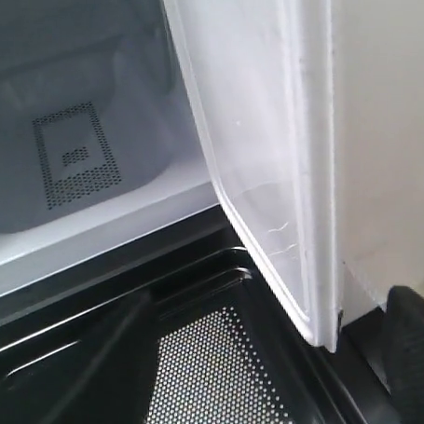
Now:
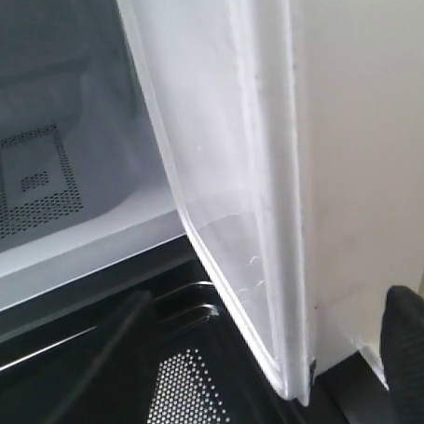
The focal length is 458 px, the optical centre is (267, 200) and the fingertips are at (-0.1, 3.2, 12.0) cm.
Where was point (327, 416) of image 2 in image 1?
[352, 363]
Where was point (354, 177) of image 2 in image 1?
[380, 146]
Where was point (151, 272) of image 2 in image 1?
[187, 239]
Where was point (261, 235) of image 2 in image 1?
[296, 198]
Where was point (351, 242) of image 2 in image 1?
[376, 205]
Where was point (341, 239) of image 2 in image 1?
[367, 201]
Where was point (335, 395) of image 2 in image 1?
[359, 345]
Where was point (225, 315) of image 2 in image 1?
[257, 277]
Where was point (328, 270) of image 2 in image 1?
[355, 230]
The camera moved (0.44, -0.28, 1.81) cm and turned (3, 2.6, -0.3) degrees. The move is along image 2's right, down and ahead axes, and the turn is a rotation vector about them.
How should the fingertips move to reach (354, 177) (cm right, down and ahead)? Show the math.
In image 1: (380, 146)
Lens distortion: small
Corrected for the turn = (380, 146) rotated by (-3, -2.6, 0.3) degrees = (358, 171)
Disparity in y = 171 - 177 = -6 px, too small to triangulate
Depth by eye ≈ 12.4 cm
Right of the camera = (x - centre x) * depth / focal length = (354 - 267) * 12.4 / 458 = 2.4 cm
Down from the camera = (y - centre y) * depth / focal length = (177 - 200) * 12.4 / 458 = -0.6 cm
From the fingertips = (right, down, depth) - fingertips = (2.4, -0.6, 12.4) - (-0.1, 3.2, 12.0) = (2.5, -3.8, 0.4) cm
Would closing now pinch that exact spot? no
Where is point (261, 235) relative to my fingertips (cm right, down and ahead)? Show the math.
In image 1: (296, 198)
Lens distortion: small, but there's too little parallax to triangulate reliably
Depth by eye ≈ 13.3 cm
Right of the camera = (x - centre x) * depth / focal length = (261 - 267) * 13.3 / 458 = -0.2 cm
Down from the camera = (y - centre y) * depth / focal length = (235 - 200) * 13.3 / 458 = 1.0 cm
From the fingertips = (right, down, depth) - fingertips = (-0.2, 1.0, 13.3) - (-0.1, 3.2, 12.0) = (-0.1, -2.2, 1.3) cm
Would closing now pinch that exact spot? no
